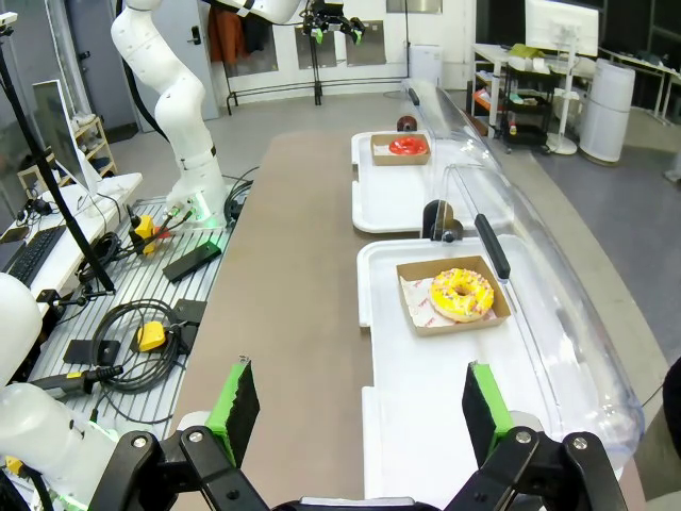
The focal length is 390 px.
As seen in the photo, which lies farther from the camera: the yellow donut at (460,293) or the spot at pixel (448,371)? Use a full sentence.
Of the yellow donut at (460,293) and the spot at pixel (448,371), the one with the larger depth is the yellow donut at (460,293).
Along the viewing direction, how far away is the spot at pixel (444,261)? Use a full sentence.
The spot at pixel (444,261) appears at a camera distance of 59.5 cm.
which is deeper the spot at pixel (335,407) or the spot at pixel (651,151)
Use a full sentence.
Comparing how far the spot at pixel (335,407) and the spot at pixel (651,151) are from the camera, the farther is the spot at pixel (651,151).
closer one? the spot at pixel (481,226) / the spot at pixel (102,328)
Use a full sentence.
Of the two, the spot at pixel (481,226) and the spot at pixel (102,328), the one nearest the camera is the spot at pixel (481,226).
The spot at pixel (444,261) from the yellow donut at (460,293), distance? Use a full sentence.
distance from the spot at pixel (444,261) to the yellow donut at (460,293) is roughly 6.7 cm
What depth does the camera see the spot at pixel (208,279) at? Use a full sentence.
The estimated depth of the spot at pixel (208,279) from the camera is 88.1 cm.
